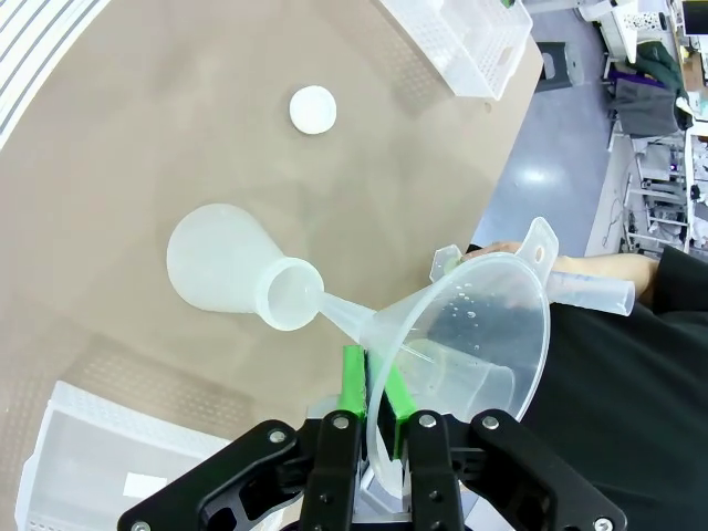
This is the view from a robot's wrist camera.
(1) How much is the distance from the surface at 670,254 to the surface at 376,92 in mm?
Solution: 509 mm
(2) How much is the distance from the surface at 251,289 to the surface at 635,177 in mm?
Solution: 5060 mm
(3) How much is the distance from the surface at 646,148 to the surface at 335,365 in mm?
Solution: 4967 mm
